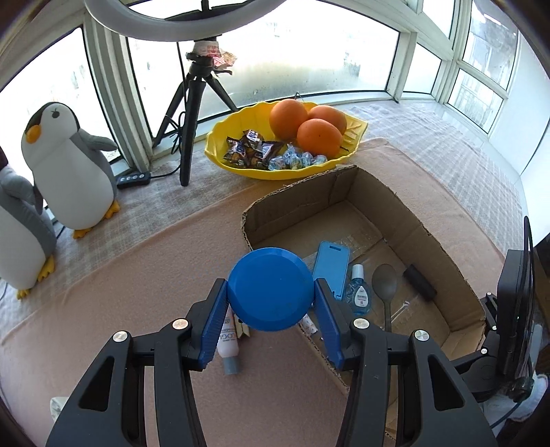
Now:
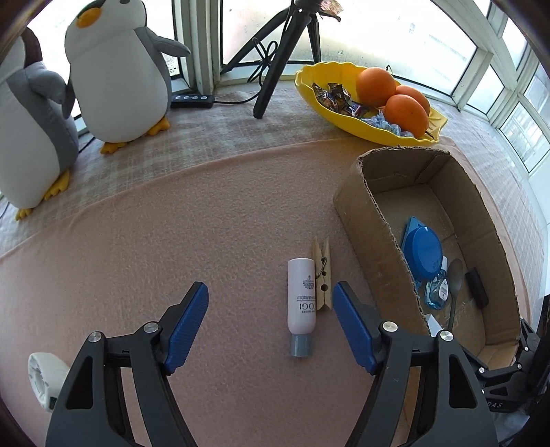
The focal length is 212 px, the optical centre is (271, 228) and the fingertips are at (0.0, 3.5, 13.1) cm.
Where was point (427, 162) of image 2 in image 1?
[332, 183]
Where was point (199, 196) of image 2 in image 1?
[147, 265]
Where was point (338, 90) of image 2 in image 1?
[244, 140]
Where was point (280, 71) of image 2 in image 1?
[191, 138]
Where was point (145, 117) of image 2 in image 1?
[98, 206]
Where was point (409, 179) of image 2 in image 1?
[321, 203]
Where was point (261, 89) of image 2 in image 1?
[181, 159]
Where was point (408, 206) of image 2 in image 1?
[325, 229]
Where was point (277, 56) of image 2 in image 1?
[186, 126]
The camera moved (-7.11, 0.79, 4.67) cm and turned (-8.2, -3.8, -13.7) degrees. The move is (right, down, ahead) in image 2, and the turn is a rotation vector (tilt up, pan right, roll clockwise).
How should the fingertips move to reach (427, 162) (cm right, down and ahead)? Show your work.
Same point in image 1: (332, 183)
Lens distortion: too large to triangulate
Depth ≈ 17.9 cm
Right of the camera ≈ 17.4 cm
Down from the camera ≈ -7.4 cm
From the fingertips = (right, down, depth) − fingertips = (17.4, -7.4, 17.9) − (0.0, 3.5, 13.1) = (17.4, -10.9, 4.8) cm
Would closing now pinch that exact spot? no
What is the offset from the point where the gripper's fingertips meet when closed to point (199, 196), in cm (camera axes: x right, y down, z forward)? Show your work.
Same point in image 1: (147, 265)
Lens distortion: too large to triangulate
Depth ≈ 18.6 cm
Right of the camera ≈ -6.6 cm
Down from the camera ≈ -3.0 cm
From the fingertips = (right, down, depth) − fingertips = (-6.6, -3.0, 18.6) − (0.0, 3.5, 13.1) = (-6.6, -6.5, 5.5) cm
Would closing now pinch that exact spot? no
